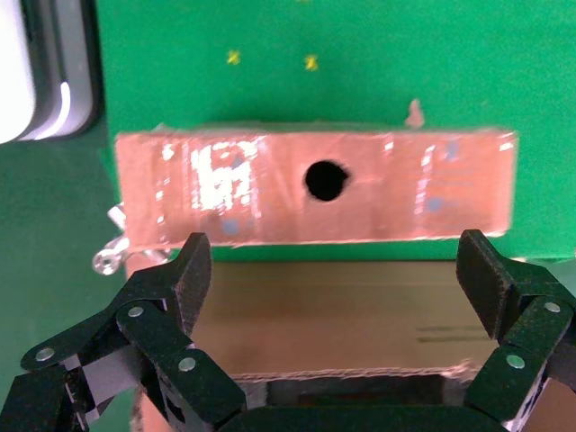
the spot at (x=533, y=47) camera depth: 34.1 cm
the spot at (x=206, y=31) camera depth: 35.4 cm
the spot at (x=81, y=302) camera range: 42.1 cm
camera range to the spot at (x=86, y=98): 36.8 cm
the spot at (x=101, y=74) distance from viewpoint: 36.9 cm
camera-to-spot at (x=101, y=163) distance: 38.6 cm
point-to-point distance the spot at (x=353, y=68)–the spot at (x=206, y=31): 13.5 cm
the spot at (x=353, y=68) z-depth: 35.4 cm
